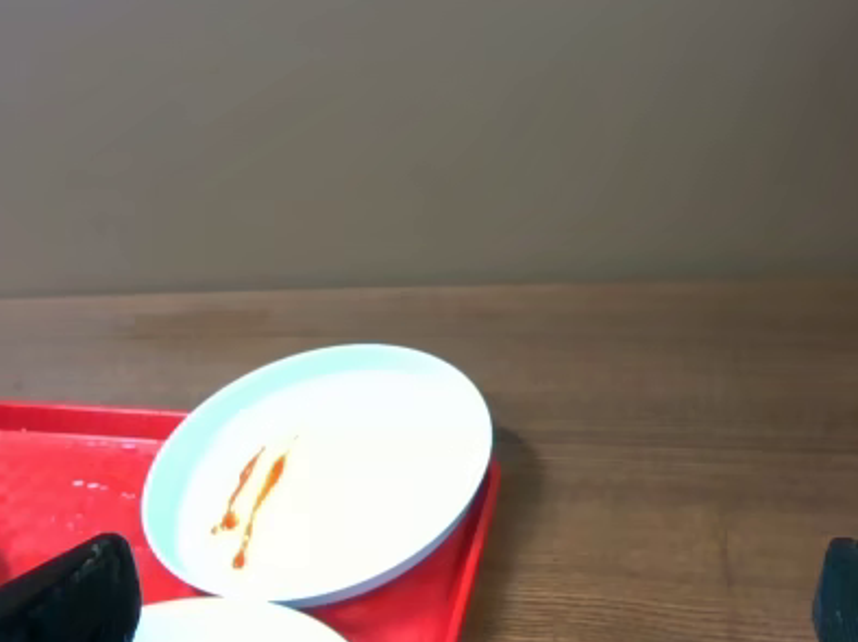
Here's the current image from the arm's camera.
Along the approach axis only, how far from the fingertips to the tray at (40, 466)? 27.8 centimetres
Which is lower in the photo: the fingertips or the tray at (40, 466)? The fingertips
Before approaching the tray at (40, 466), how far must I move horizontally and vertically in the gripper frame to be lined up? Left: 27.0 centimetres / down: 19.5 centimetres
